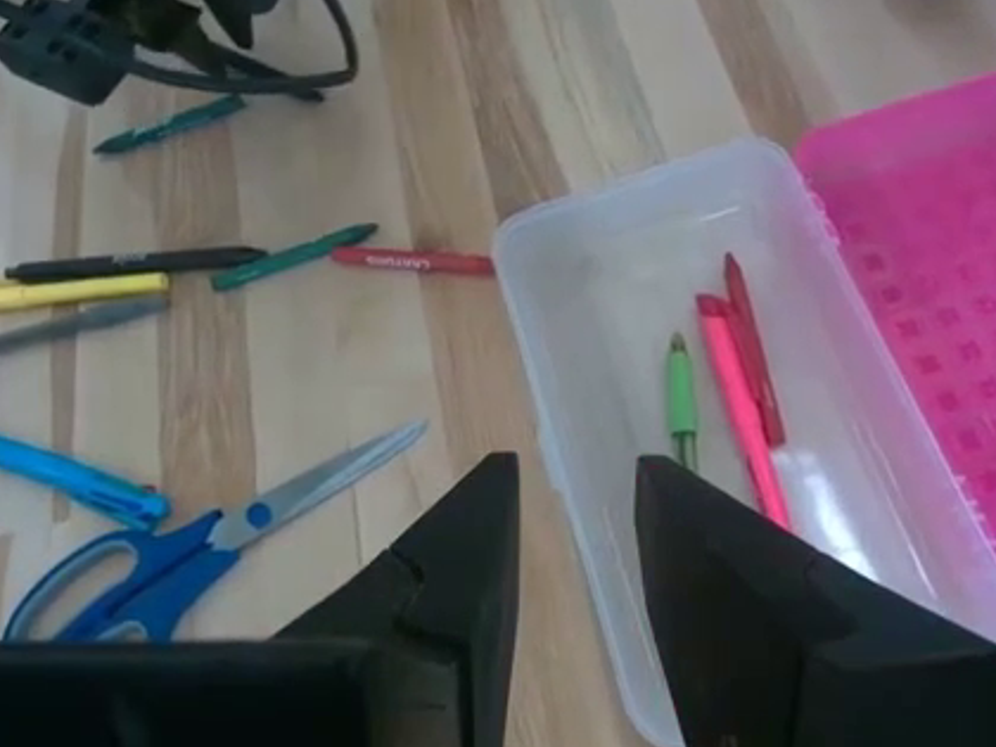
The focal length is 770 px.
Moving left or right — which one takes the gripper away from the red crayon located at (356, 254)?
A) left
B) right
B)
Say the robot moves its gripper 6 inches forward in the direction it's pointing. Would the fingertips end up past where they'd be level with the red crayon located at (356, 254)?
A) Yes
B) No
B)
